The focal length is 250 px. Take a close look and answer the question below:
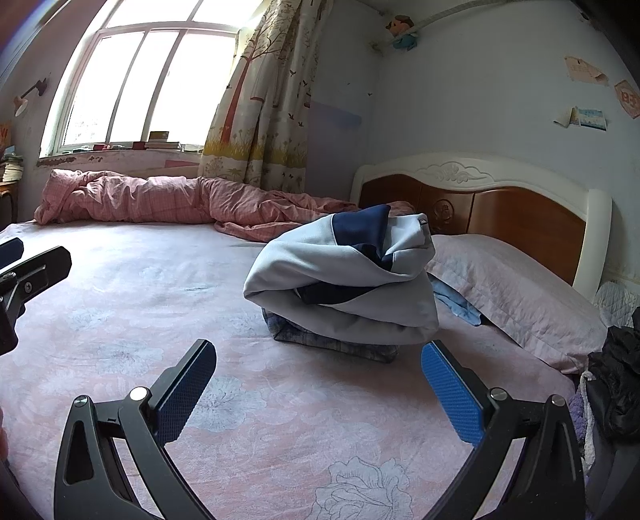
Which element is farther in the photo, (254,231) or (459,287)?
(254,231)

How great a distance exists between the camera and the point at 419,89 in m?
1.08

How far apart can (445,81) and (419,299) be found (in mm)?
1378

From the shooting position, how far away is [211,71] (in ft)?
3.56

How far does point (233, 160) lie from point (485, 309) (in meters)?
1.22

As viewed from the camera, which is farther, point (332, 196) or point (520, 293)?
point (332, 196)

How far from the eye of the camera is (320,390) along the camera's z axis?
0.713 ft

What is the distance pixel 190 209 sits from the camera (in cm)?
93.0

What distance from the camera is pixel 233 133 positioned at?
3.458 feet

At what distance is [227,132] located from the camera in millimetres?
1050

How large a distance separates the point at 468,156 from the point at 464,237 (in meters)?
0.57

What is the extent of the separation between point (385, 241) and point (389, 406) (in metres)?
0.19

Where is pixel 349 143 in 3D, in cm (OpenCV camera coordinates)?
(20.3, -84.4, 147.9)

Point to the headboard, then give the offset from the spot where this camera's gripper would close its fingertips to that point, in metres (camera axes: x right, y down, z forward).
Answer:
(500, 196), offset (0.697, -0.317, 0.595)

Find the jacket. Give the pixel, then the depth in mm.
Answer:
(348, 276), 249 mm

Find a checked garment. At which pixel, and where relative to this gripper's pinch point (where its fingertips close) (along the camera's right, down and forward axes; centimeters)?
(332, 344), offset (1.6, 5.6, 16.4)

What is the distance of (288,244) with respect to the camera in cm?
28.1

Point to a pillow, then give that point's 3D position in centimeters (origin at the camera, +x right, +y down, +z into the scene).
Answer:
[516,292], at (38.1, 4.4, 35.9)

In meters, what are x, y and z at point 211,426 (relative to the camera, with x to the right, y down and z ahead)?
(-0.084, 0.122, 0.149)

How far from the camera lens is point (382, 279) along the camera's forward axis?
248 millimetres

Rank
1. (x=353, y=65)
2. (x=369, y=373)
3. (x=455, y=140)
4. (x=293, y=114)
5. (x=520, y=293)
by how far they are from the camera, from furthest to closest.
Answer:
(x=353, y=65), (x=293, y=114), (x=455, y=140), (x=520, y=293), (x=369, y=373)
